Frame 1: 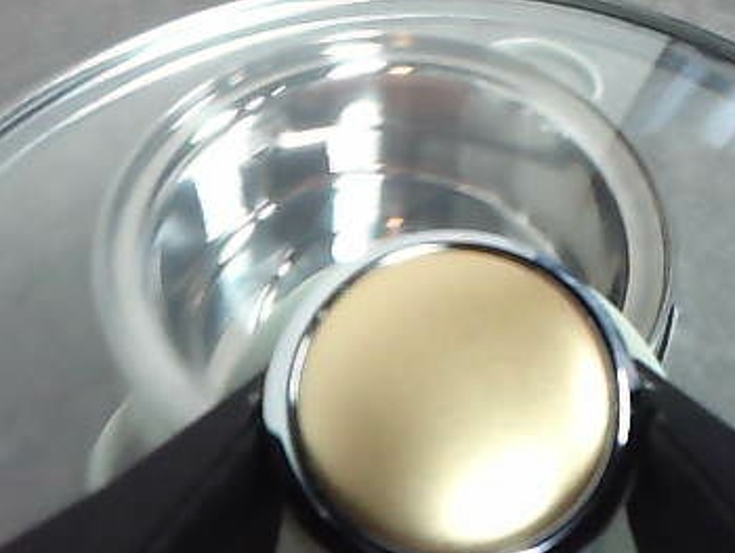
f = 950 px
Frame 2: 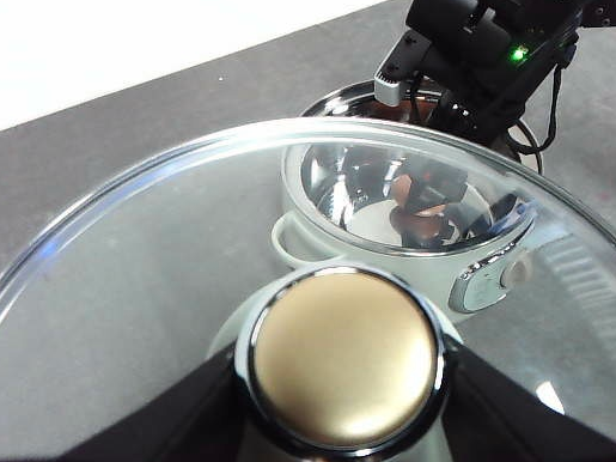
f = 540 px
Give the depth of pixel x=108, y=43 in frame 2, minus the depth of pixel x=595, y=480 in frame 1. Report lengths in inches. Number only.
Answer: 26.0
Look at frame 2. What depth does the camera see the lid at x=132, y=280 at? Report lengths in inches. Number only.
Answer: 19.5
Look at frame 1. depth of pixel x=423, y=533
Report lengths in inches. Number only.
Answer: 3.8
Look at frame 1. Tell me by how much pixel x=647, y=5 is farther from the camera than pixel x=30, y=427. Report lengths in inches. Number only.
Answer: 7.2
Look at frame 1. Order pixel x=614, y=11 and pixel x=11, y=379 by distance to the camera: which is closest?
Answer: pixel x=614, y=11
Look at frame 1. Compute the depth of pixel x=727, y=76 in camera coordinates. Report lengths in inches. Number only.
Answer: 7.9
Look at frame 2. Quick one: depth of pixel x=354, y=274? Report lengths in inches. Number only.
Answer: 4.4
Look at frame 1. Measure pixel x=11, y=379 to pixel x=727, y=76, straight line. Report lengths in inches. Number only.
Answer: 16.1
